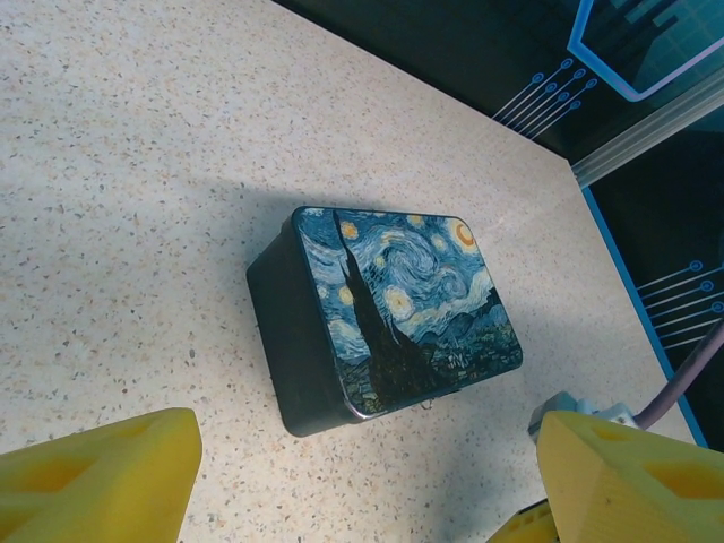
* **axial distance tip to the painted tin near (407, 307):** 0.174 meters
